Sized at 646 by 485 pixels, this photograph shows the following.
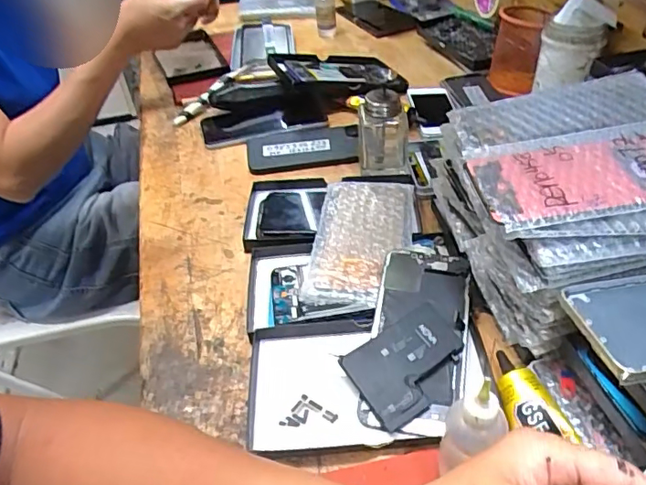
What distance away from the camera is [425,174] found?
0.609m

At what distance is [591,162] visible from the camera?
359mm

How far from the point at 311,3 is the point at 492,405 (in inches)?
32.11

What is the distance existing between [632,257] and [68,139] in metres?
0.619

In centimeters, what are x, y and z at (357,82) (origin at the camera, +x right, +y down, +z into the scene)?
(4.7, -21.6, 71.8)

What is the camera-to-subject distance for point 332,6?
2.989 ft

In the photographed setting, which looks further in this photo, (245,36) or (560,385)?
(245,36)

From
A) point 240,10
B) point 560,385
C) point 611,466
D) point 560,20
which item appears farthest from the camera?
point 240,10

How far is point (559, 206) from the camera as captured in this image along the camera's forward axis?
0.332 metres

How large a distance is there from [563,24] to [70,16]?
39.49 inches

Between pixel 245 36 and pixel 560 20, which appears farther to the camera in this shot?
pixel 245 36

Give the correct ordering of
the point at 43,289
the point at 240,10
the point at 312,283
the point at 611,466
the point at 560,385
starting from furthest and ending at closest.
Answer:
1. the point at 240,10
2. the point at 43,289
3. the point at 312,283
4. the point at 560,385
5. the point at 611,466

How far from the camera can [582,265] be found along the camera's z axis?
0.335 m

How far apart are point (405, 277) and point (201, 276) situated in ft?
0.628

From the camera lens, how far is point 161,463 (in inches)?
11.77

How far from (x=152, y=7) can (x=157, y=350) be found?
41.0cm

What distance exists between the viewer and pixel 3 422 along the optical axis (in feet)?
1.064

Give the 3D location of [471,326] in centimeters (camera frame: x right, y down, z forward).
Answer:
(12.2, 6.9, 43.2)

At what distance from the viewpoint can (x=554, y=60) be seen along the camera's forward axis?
24.61 inches

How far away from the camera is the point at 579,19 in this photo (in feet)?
1.921

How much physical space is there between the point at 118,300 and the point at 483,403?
0.684m

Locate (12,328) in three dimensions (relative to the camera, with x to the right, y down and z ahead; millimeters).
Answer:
(-478, 133, 858)

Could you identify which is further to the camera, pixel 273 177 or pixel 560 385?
pixel 273 177
